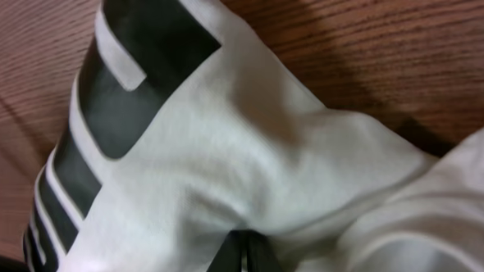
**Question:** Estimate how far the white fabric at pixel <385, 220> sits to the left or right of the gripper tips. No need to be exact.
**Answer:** Right: 46 mm.

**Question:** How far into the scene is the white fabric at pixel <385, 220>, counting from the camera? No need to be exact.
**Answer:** Around 88 mm.

